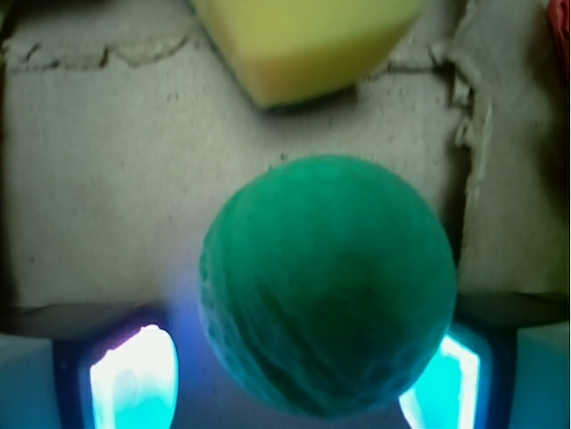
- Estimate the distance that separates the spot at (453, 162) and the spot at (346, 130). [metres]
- 0.028 m
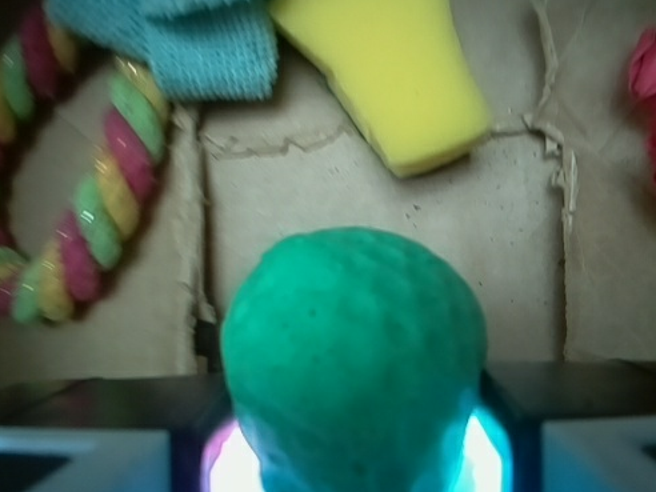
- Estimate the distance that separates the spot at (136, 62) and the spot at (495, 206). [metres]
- 0.110 m
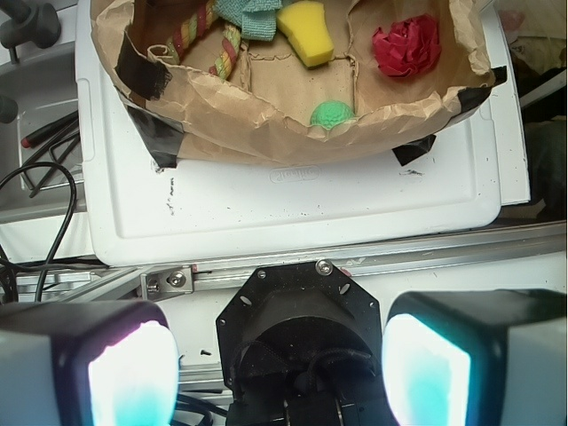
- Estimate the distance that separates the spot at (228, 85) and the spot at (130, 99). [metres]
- 0.067 m
